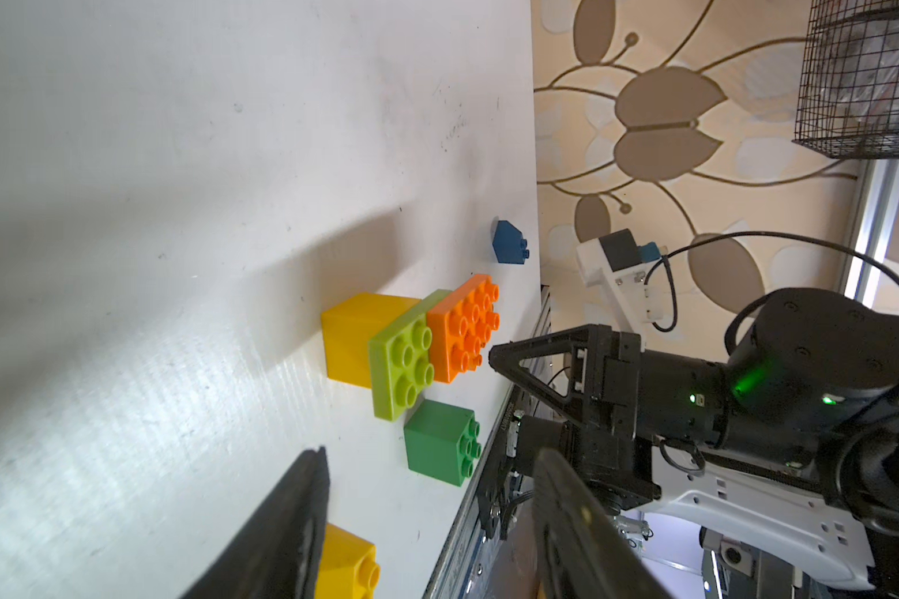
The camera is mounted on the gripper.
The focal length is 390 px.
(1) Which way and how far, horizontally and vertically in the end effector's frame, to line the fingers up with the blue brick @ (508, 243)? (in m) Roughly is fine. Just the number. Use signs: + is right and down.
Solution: (+0.08, +0.08)
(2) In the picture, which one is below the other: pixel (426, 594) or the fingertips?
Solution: pixel (426, 594)
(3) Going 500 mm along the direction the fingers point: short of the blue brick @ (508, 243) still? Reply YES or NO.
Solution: NO
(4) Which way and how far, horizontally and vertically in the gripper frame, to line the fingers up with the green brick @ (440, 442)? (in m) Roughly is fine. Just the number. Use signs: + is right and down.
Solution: (+0.01, +0.12)
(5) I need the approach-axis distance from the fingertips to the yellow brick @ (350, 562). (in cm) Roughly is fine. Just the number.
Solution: 3
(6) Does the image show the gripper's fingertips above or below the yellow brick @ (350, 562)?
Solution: above
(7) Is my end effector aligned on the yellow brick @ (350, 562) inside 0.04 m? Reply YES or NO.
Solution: NO
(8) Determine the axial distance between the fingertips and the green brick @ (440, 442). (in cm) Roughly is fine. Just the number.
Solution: 10
